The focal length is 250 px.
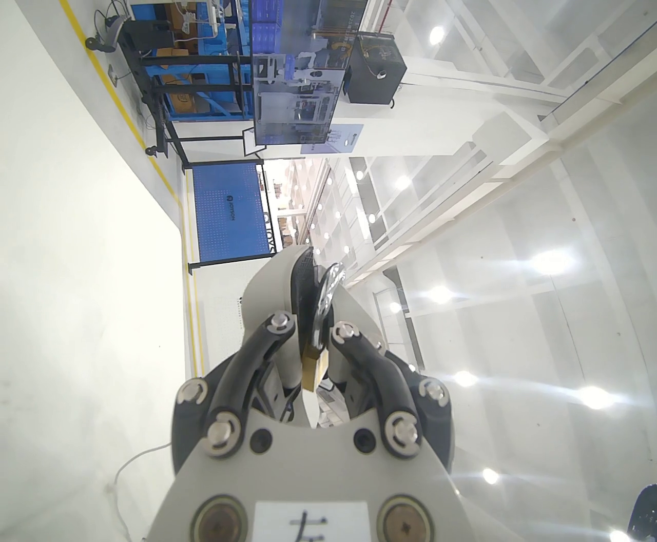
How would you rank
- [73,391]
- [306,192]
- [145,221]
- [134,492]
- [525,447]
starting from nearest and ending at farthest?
[73,391]
[134,492]
[145,221]
[525,447]
[306,192]

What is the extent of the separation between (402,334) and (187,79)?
19.941 feet

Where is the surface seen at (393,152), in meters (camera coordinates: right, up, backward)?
(1.246, 1.967, -4.032)

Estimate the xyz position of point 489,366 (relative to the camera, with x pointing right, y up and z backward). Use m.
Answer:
(3.301, -1.841, -4.594)

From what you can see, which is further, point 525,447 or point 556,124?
point 525,447

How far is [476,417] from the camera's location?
4.798 meters

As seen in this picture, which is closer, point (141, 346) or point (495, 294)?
point (141, 346)

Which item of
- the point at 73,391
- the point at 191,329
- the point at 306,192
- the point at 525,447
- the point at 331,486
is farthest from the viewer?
the point at 306,192

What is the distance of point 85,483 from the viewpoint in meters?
0.235

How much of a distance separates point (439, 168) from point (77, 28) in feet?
17.570

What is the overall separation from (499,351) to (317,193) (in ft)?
17.268

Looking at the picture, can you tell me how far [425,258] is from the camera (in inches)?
219.05

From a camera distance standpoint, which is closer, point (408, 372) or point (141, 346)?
point (408, 372)

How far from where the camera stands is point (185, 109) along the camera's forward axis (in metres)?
2.476

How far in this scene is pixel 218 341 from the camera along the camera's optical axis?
2.986 metres

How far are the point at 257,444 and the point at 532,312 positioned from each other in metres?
5.560

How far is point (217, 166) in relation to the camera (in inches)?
135.03

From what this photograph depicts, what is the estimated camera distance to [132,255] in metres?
0.407

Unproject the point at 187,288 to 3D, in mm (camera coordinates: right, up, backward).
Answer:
(-1624, -213, -2995)

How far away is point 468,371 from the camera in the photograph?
4.873 meters

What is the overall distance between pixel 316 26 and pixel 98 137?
210.0 centimetres

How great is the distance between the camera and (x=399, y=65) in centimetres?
280.0

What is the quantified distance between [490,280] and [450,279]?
0.737m
